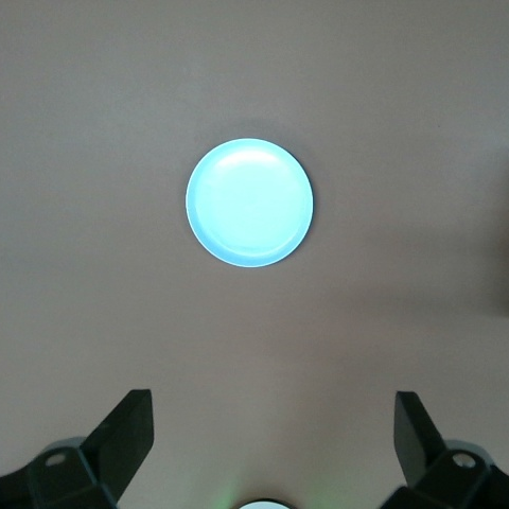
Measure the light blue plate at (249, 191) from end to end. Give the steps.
Physical size ~ 18.3 cm
Edge pixels: (249, 139), (249, 266)
Size in pixels = 266 - 139 = 127 px
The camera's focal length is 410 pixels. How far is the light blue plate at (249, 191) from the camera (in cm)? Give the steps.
Distance = focal length * physical size / size in pixels = 410 * 18.3 / 127 = 59.1 cm
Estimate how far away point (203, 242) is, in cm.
60.6
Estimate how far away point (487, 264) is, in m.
0.61
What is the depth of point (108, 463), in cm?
11.8
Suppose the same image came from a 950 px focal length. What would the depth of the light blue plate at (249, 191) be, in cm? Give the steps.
Distance = focal length * physical size / size in pixels = 950 * 18.3 / 127 = 136.9 cm
